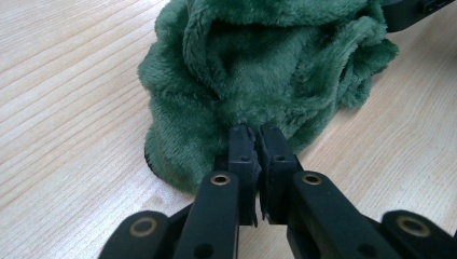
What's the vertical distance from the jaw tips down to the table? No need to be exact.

3 centimeters

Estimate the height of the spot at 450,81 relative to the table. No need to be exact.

0 centimeters

